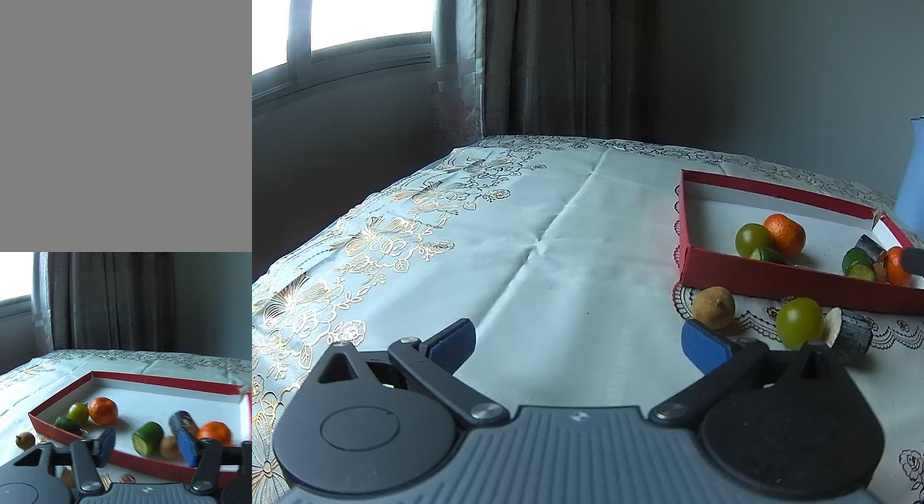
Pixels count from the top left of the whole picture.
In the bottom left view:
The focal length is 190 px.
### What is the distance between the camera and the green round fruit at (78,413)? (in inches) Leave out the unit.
10.9

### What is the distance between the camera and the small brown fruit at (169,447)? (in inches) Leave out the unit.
7.9

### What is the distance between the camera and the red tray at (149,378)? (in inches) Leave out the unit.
14.2

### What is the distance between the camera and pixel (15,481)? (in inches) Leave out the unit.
2.1

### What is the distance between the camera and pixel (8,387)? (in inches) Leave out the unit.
18.3

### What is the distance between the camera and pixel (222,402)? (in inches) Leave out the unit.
11.8

